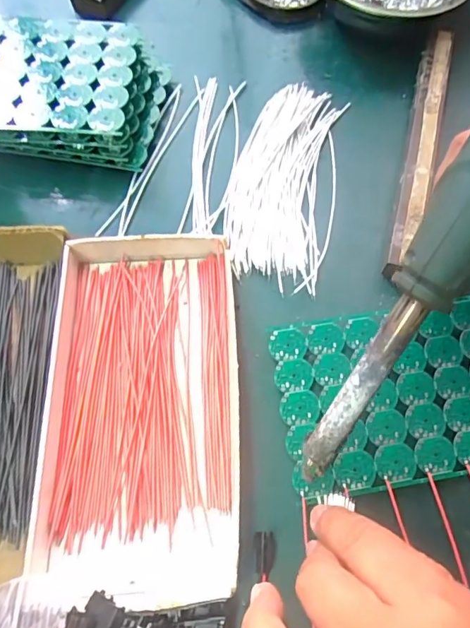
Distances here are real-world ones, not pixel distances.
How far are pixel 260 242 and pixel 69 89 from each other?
154 mm

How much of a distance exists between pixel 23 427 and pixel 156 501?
80 millimetres

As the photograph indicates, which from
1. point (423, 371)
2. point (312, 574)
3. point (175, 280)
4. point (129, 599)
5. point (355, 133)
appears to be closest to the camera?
point (312, 574)

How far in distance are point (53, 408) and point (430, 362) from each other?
8.18 inches

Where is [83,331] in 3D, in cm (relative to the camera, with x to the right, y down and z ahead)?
(-8.4, 1.2, 27.2)

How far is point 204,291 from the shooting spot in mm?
279

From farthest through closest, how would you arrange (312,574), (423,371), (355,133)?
1. (355,133)
2. (423,371)
3. (312,574)

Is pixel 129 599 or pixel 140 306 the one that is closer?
pixel 129 599

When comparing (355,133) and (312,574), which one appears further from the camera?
(355,133)

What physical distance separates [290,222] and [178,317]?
0.096 m

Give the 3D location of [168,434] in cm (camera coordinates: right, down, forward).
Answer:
(-3.4, 6.4, 24.1)

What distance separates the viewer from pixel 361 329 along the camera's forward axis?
260 mm

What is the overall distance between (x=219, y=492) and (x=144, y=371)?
0.076 metres

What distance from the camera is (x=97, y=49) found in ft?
1.074

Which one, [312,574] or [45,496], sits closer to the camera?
[312,574]

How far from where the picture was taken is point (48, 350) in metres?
0.266

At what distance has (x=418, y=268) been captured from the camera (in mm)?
171

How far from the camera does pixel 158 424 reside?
24.3 centimetres

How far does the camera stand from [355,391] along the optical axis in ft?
0.620

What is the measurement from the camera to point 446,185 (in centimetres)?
16.9

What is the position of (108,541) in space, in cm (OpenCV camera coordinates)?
(-6.0, 11.2, 22.4)

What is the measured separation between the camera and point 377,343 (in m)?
0.186

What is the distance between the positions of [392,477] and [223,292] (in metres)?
0.140
